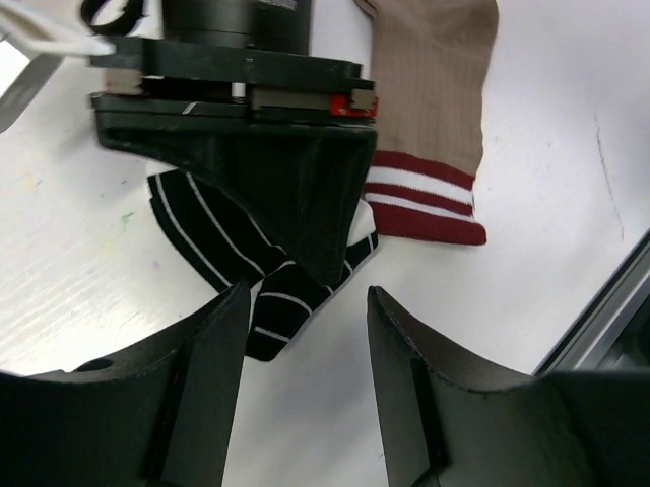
- Would moving the tan sock at pixel (432, 50) leftward in the camera view bring it horizontally closer to the short black white-striped fabric sock at pixel (289, 298)?
- yes
- Where would you grab the tan sock at pixel (432, 50), its left or right side, to pull it in toward the middle of the image?
- left
